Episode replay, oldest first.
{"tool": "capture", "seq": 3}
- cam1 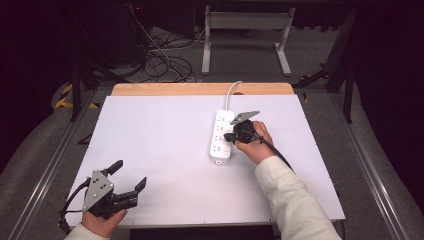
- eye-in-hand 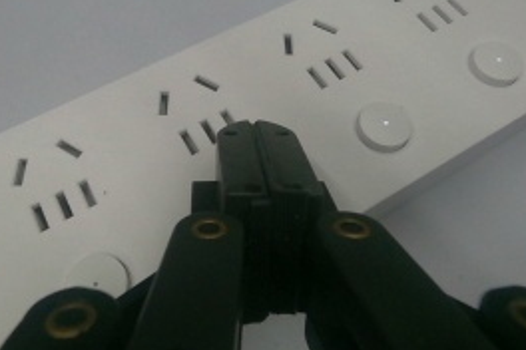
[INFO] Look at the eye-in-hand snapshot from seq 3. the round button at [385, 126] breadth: 1.5 centimetres
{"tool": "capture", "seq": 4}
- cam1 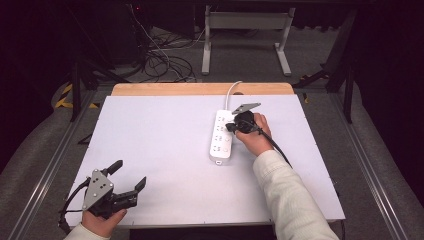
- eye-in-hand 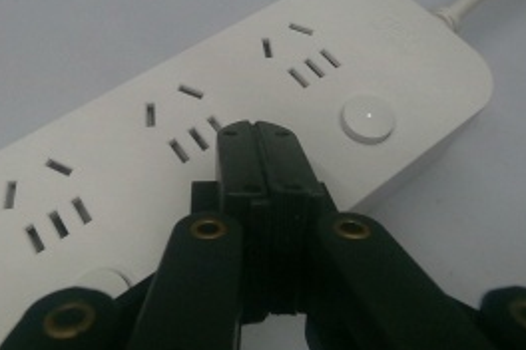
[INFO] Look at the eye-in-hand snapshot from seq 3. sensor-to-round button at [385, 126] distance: 11.7 centimetres
